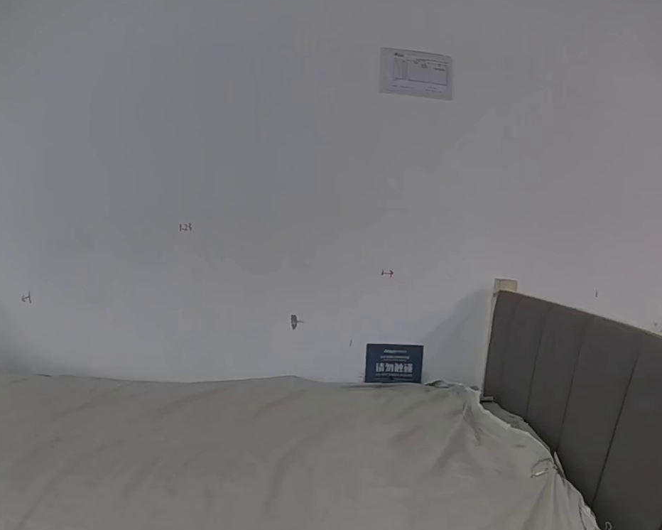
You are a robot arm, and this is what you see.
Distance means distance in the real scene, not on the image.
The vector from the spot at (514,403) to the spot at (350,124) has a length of 90.4 cm.
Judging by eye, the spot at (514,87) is 119.0 cm from the camera.
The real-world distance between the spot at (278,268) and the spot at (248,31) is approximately 78.1 cm.
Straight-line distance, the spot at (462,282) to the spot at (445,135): 46.0 cm.
